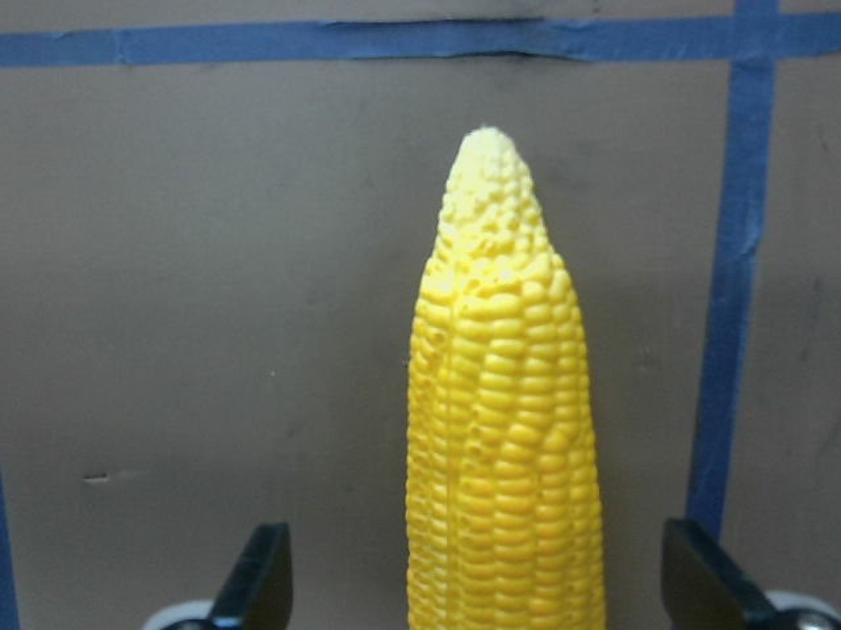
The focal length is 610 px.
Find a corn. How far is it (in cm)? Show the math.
Location: (503, 508)
Edge pixels: (409, 380), (588, 377)
Apparent size = sqrt((588 - 409)^2 + (380 - 377)^2) = 179 px
Real size: about 4.2 cm
Distance from the camera = focal length * real size / apparent size = 610 * 4.2 / 179 = 14.3 cm
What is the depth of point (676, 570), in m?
0.139
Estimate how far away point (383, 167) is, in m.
0.170
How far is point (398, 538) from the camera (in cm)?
19.0
